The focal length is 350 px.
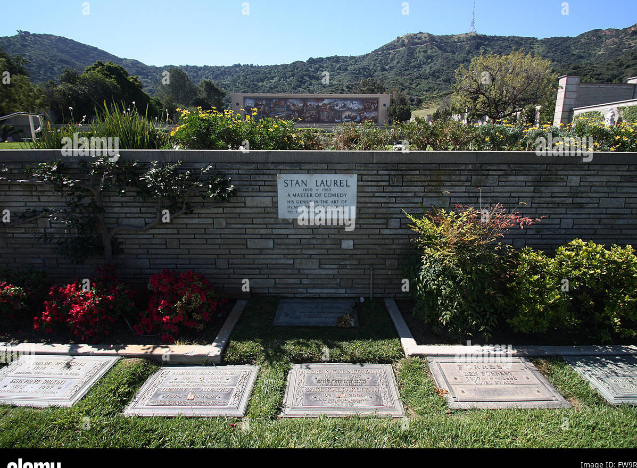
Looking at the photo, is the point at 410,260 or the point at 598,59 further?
the point at 598,59

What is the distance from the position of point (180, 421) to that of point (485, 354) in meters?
3.08

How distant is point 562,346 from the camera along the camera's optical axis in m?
3.88

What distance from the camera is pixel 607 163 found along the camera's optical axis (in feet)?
15.4

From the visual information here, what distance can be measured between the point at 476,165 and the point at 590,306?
221 centimetres

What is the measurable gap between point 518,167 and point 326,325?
333 centimetres

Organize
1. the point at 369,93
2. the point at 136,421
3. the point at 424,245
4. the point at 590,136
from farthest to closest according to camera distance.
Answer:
the point at 369,93, the point at 590,136, the point at 424,245, the point at 136,421

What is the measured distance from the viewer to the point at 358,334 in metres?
4.13

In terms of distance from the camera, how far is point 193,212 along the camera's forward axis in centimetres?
487

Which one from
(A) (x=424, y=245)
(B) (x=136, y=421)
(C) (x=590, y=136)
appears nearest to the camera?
(B) (x=136, y=421)

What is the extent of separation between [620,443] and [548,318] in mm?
1433

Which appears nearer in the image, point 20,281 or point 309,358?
point 309,358

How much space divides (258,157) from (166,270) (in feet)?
6.31

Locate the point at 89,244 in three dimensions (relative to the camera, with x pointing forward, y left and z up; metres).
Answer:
(4.79, 3.11, -0.15)

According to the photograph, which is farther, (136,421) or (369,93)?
(369,93)

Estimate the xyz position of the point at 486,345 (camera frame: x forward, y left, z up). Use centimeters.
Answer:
(390, -192, -127)

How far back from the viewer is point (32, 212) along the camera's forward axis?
4.79 m

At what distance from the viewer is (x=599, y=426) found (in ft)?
8.90

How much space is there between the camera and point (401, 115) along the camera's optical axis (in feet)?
135

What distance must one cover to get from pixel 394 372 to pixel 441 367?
504 mm

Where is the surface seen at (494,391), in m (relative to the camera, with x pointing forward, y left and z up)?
(3.19, -1.65, -1.47)

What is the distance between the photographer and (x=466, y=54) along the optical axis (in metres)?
68.0

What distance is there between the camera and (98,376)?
3454 millimetres
